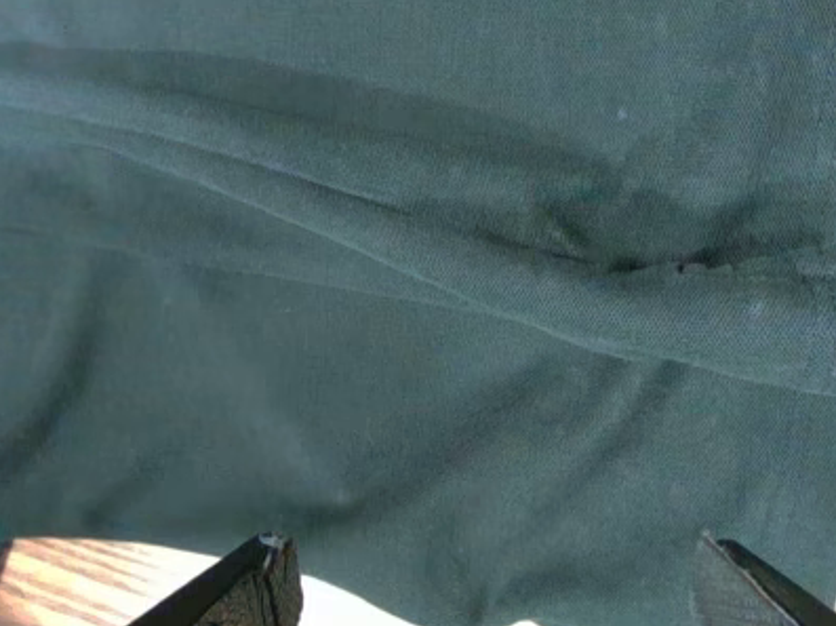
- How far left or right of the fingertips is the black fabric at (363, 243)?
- left: 4.1 cm
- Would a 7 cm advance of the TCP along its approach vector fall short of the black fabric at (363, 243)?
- yes
